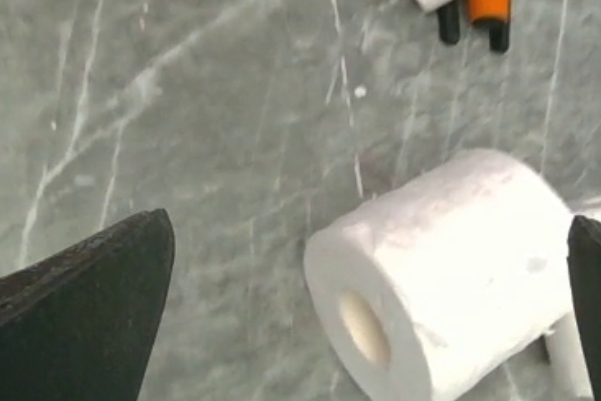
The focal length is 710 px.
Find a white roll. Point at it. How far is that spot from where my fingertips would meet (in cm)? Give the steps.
Where the fingertips would meet: at (368, 230), depth: about 14.9 cm
White roll: at (435, 270), depth: about 30.7 cm
Ahead = object depth - fingertip depth = 30.7 - 14.9 = 15.8 cm
Right of the fingertips: about 2.3 cm
Down from the fingertips: about 3.6 cm
Distance = sqrt(ahead^2 + right^2 + down^2) = sqrt(15.8^2 + 2.3^2 + 3.6^2) = 16.4 cm
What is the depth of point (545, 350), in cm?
45.1
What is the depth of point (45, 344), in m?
0.096
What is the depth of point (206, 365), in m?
0.347
